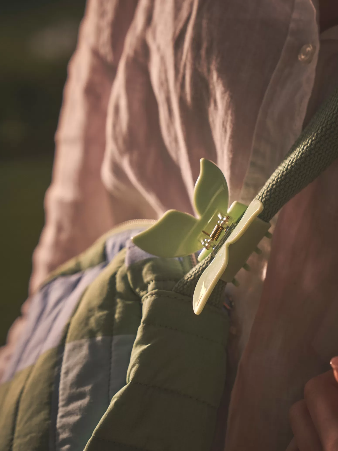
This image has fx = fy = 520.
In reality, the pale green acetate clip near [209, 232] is 6cm wide.
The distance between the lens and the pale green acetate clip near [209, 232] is 35cm.
